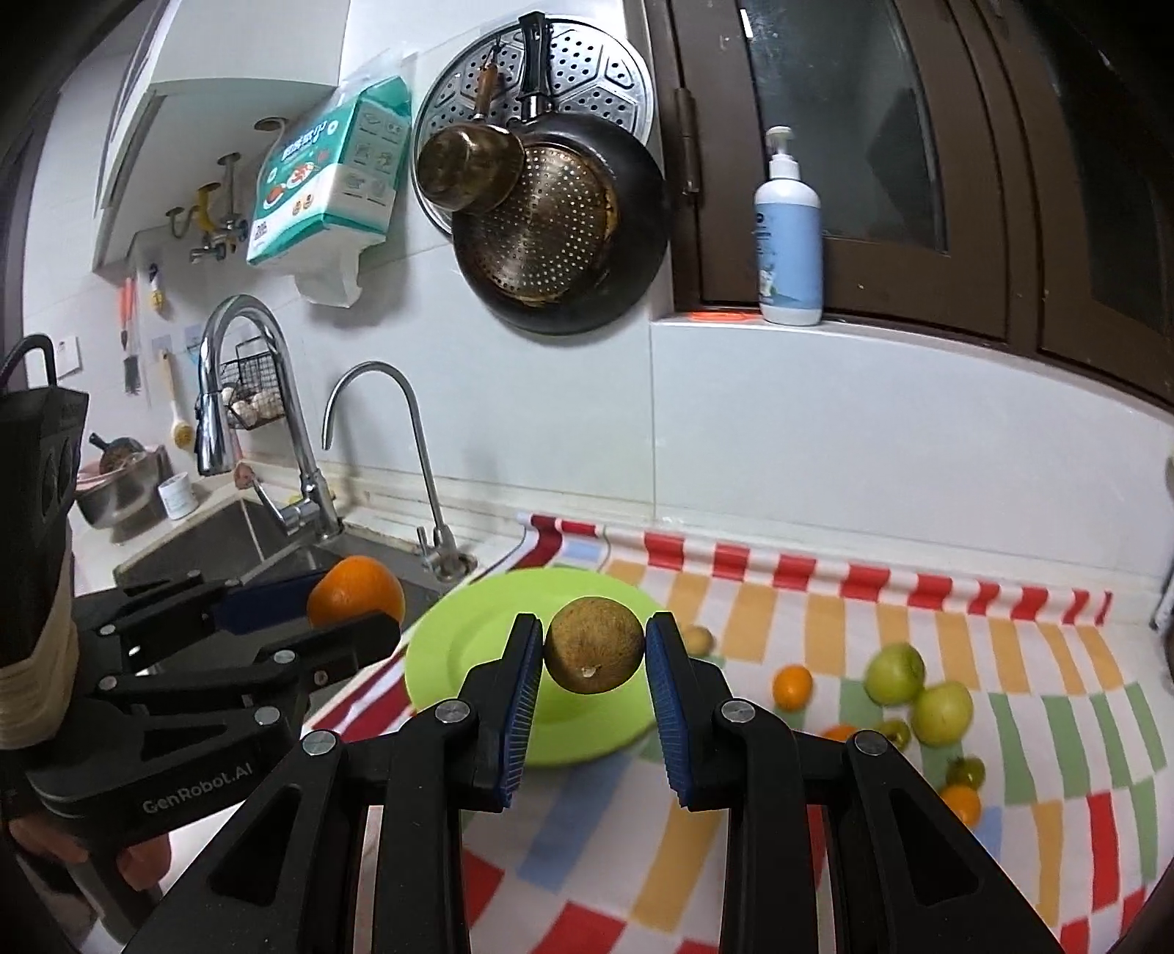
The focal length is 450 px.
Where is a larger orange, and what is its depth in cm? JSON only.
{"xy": [356, 588], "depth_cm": 14.8}
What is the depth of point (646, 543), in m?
0.47
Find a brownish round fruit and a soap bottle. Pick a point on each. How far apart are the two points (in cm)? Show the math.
Brownish round fruit: at (593, 650), depth ≈ 10.9 cm
Soap bottle: at (789, 233), depth ≈ 30.8 cm
Gap in the image plane ≈ 31.5 cm
Depth gap = 30.8 - 10.9 = 19.9 cm
Straight-line distance = √(gap in the image plane² + depth gap²) = √(31.5² + 19.9²) = 37.3 cm
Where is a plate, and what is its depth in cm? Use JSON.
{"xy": [467, 627], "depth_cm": 38.1}
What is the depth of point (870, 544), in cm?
38.7
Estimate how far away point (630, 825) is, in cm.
22.4
